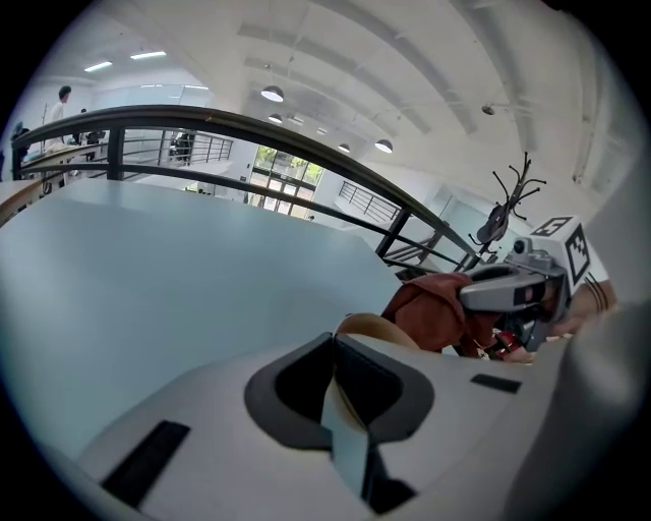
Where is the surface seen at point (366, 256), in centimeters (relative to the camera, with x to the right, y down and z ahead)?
(12.6, -0.8, 49.3)

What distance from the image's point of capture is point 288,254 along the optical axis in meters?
0.324

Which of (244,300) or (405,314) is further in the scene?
(244,300)

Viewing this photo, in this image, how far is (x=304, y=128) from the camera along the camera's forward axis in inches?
191.91

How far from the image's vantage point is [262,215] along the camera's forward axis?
1.425 ft

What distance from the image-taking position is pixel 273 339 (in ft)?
0.547

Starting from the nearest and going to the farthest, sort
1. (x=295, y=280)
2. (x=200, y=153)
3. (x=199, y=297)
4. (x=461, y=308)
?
1. (x=461, y=308)
2. (x=199, y=297)
3. (x=295, y=280)
4. (x=200, y=153)

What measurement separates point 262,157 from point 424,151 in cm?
624.3

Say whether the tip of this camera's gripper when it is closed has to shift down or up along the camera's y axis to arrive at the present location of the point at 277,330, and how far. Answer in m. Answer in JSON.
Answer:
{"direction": "down", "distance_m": 0.037}

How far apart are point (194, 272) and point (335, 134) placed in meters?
7.135

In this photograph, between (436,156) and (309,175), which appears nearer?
(436,156)

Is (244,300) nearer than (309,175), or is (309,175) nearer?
(244,300)

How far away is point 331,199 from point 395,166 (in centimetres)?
335.4

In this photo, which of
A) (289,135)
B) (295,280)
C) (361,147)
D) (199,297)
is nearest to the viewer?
(199,297)

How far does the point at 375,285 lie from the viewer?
36.8 cm

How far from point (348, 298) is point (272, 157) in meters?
7.560

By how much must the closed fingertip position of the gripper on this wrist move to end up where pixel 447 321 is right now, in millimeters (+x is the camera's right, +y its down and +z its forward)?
(121, 14, 26)

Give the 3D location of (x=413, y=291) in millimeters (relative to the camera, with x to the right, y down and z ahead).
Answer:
(102, 39, 168)

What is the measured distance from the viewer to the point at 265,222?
406mm

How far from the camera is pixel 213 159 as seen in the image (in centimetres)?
406.0

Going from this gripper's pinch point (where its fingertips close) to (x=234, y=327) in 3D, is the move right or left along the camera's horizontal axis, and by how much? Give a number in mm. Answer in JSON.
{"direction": "left", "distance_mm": 119}

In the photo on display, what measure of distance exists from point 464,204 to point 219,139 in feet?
28.409

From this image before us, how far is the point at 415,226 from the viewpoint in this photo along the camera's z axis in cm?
302.0

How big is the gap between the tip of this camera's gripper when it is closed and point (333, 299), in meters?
0.159

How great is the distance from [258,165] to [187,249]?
758.1cm

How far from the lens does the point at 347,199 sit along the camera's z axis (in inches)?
264.64

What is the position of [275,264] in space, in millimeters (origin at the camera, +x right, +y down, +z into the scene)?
(-101, 9, 283)
